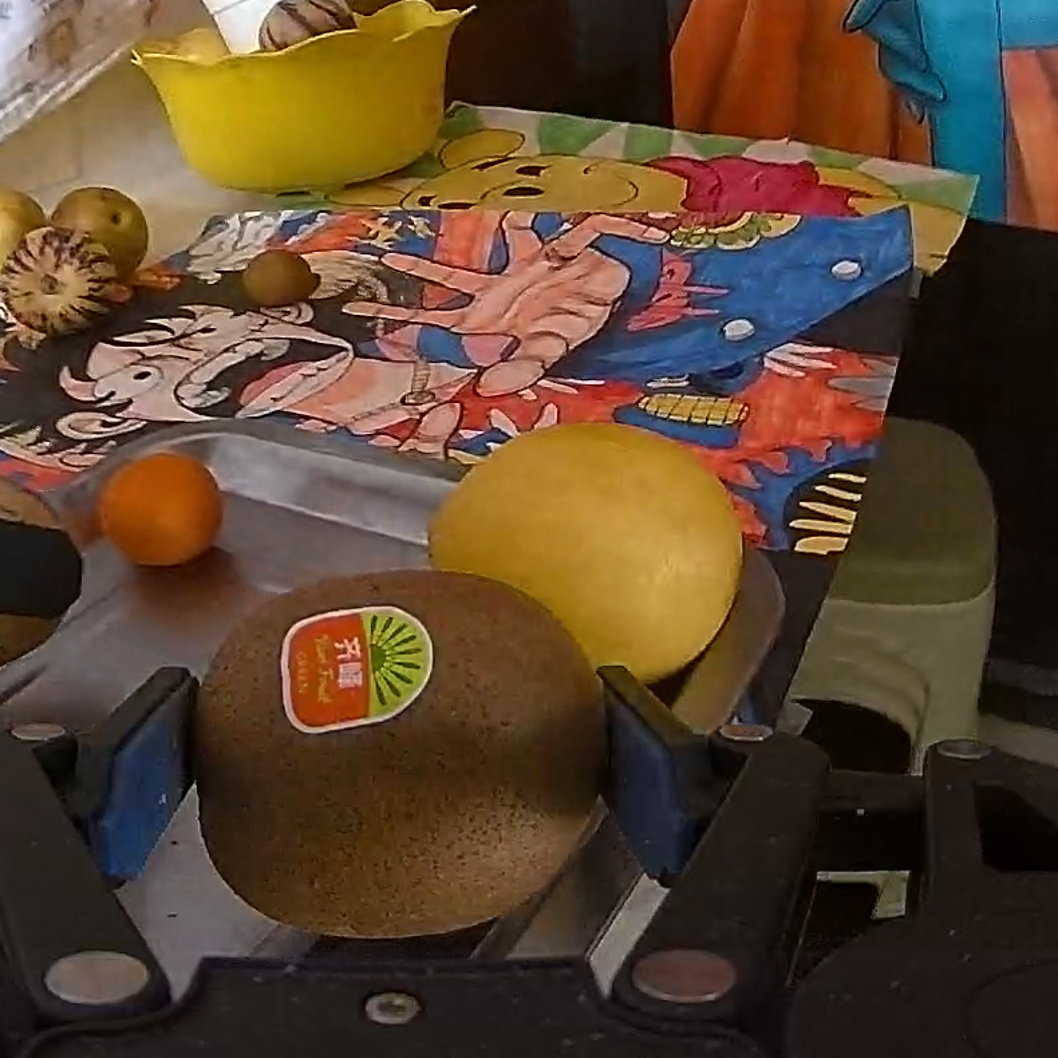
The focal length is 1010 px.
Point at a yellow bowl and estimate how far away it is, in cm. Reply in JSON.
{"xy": [340, 107], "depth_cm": 54.3}
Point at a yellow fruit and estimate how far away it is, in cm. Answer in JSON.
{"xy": [608, 525], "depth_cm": 17.9}
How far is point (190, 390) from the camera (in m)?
0.369
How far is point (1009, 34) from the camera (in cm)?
64.1
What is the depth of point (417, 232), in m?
0.460
